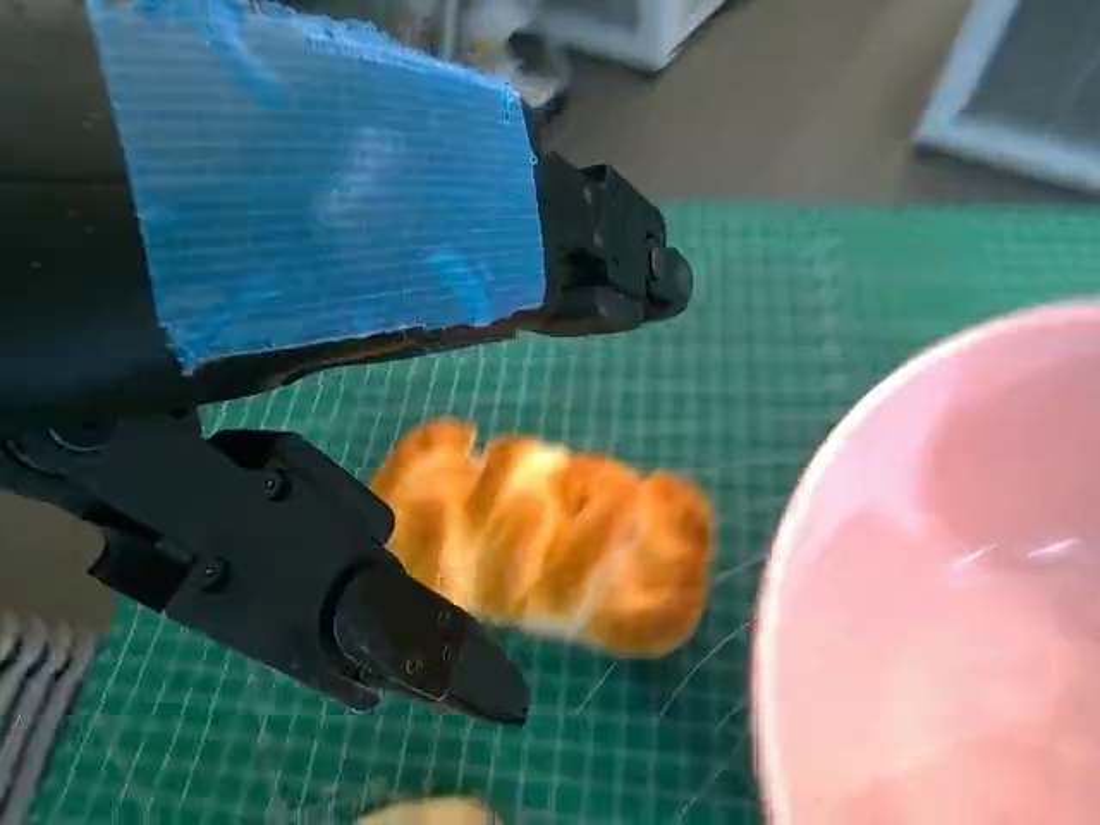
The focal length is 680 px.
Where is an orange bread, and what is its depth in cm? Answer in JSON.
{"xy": [556, 542], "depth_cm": 21.3}
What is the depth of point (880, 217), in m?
0.32
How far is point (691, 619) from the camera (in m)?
0.21
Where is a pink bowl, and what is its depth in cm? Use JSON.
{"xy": [925, 653], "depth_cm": 21.4}
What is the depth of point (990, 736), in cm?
20.2
